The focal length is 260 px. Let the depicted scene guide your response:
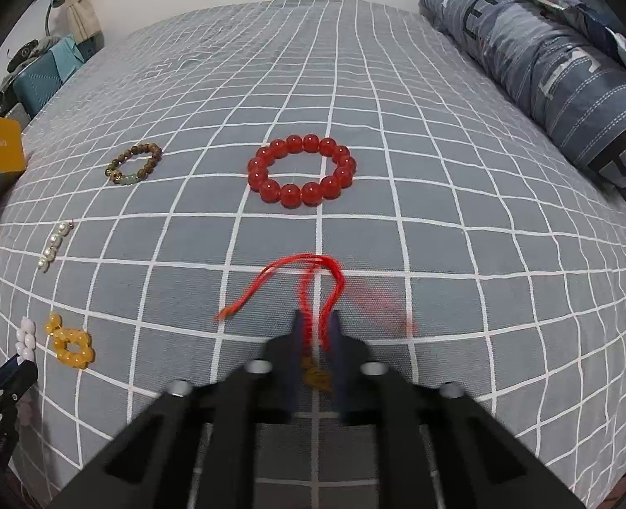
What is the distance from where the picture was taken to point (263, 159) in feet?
0.566

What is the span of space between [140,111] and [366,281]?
357 mm

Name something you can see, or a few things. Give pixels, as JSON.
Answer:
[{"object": "blue pillow", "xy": [560, 77]}, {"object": "red bead bracelet", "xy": [301, 171]}, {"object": "red cord bracelet", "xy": [312, 276]}]

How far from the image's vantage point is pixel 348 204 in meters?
0.158

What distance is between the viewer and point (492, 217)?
0.157 m

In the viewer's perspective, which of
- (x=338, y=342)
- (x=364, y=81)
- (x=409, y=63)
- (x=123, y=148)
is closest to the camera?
(x=338, y=342)

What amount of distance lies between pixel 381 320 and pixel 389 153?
0.136 m

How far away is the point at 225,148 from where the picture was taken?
18.8cm

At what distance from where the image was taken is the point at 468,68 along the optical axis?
16.12 inches

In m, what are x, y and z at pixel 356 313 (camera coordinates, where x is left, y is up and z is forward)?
(-0.022, -0.030, 0.124)

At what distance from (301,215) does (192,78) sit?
1.132ft

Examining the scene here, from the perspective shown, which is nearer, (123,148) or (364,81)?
(123,148)

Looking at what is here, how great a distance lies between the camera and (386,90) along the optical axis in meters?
0.270

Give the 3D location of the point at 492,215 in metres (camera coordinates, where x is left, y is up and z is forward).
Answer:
(-0.136, 0.030, 0.158)

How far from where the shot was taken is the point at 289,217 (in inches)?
6.01

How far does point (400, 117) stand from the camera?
0.227 m

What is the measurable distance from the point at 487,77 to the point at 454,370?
2.213 ft
